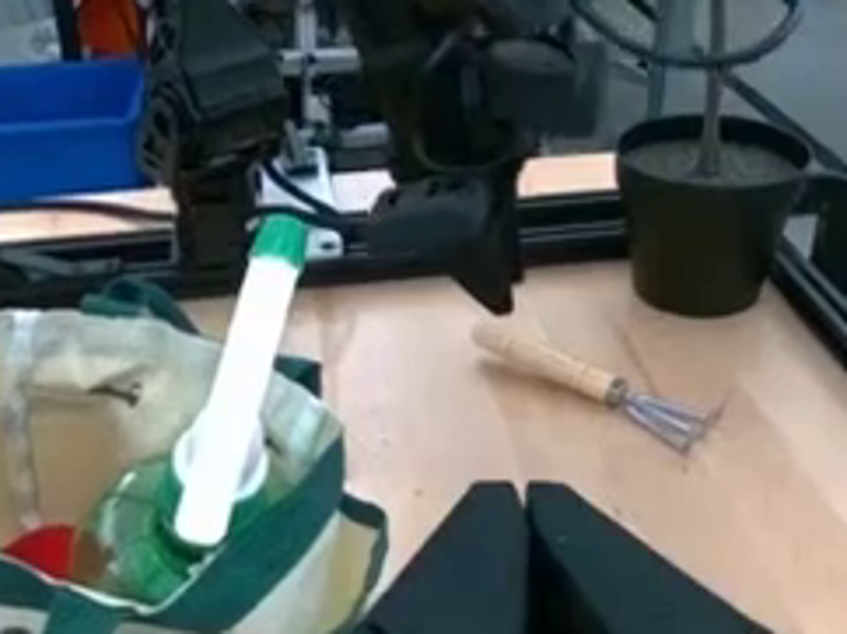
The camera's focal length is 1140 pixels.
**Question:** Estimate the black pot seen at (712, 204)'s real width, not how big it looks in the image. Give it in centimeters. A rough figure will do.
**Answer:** 10 cm.

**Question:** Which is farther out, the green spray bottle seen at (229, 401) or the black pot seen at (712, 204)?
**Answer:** The black pot.

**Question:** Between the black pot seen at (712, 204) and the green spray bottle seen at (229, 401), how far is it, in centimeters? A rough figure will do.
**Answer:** 43 cm.

